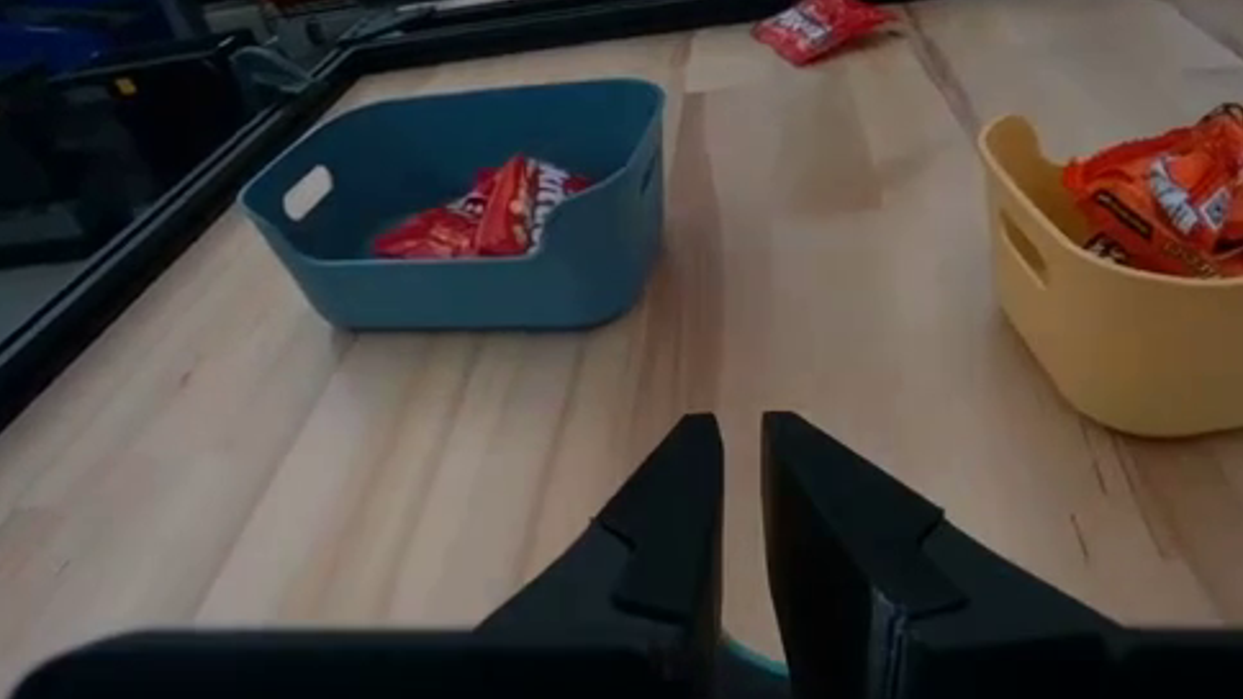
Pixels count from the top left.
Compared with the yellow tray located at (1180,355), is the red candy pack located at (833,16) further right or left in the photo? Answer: left
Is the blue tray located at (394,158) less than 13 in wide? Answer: yes
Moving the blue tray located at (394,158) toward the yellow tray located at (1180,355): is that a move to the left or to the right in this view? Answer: right
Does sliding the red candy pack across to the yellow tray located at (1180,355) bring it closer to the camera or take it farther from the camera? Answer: closer
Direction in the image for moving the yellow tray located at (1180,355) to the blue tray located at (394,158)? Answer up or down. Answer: up
